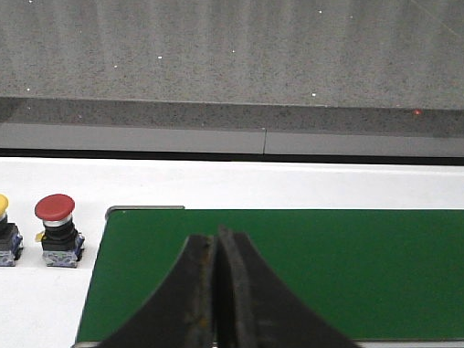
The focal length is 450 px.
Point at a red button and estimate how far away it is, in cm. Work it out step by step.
Location: (54, 207)
Edges: (36, 207), (74, 207)
Span in the image = 74 - 36 = 38 px
Physical span: about 3.7 cm
Depth = focal length * physical span / span in the image = 450 * 3.7 / 38 = 43.8 cm
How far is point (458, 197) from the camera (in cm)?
59.2
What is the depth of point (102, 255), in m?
0.41
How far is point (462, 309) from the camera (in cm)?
36.3
